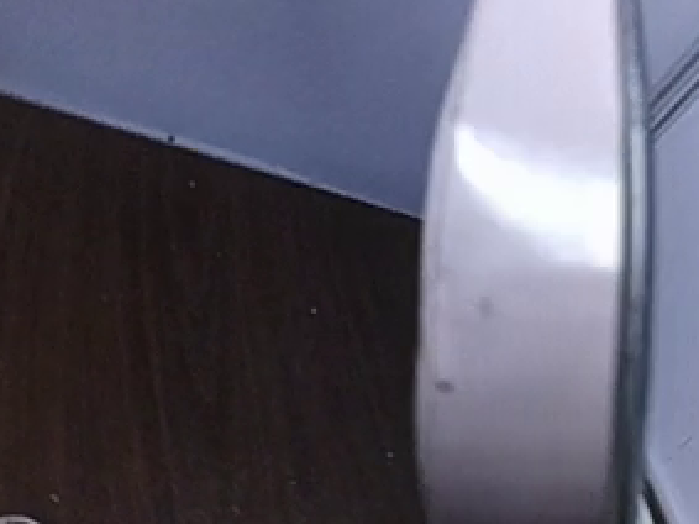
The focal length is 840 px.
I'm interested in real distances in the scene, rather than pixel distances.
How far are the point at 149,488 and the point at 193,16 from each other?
1.284 feet

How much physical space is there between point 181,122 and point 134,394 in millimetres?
325

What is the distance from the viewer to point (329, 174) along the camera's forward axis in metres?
0.86

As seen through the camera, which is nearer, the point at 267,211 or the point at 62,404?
the point at 62,404

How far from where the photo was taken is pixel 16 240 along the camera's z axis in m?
0.55

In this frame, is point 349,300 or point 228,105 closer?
point 349,300

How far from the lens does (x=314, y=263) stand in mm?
702

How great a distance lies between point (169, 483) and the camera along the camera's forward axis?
0.49 m

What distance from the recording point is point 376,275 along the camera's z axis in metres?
0.73

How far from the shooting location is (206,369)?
568 millimetres

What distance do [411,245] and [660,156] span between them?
0.29 meters

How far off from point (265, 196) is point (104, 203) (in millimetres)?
156

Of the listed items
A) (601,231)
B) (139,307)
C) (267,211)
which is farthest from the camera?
(267,211)

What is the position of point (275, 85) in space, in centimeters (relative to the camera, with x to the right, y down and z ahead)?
(-7.0, -16.0, 75.8)

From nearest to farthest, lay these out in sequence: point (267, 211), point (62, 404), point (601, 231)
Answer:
1. point (601, 231)
2. point (62, 404)
3. point (267, 211)

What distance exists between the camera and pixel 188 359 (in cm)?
56.7

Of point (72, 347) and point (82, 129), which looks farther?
point (82, 129)

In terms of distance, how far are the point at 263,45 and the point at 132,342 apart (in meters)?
0.30

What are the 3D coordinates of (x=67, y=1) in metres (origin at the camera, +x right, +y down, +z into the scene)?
(-0.239, -0.208, 0.649)

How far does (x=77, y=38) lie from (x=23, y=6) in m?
0.06

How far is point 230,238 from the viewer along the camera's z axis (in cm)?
66.7

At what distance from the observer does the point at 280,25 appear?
708 millimetres

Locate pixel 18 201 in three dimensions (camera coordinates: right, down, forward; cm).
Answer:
(-23.8, -4.0, 57.1)
